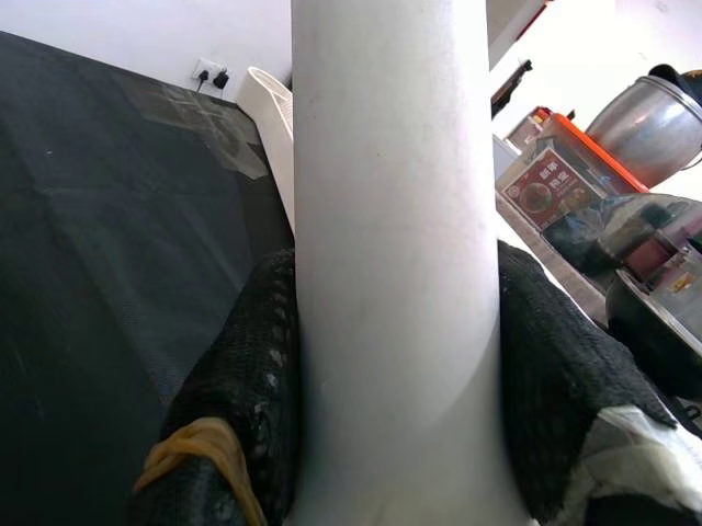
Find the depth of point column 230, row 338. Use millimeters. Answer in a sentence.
The estimated depth of point column 230, row 338 from the camera is 63 mm.
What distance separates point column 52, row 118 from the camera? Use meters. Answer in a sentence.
The distance between the lens and point column 52, row 118 is 0.264 m.
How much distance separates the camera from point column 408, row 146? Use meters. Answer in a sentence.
In camera coordinates, point column 408, row 146 has a depth of 0.065 m.
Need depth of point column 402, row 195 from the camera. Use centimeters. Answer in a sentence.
The range from the camera to point column 402, row 195 is 6.4 cm.
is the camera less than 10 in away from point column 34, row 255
Yes
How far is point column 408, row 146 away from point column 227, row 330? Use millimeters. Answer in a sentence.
Point column 227, row 330 lies at a distance from point column 408, row 146 of about 38 mm.
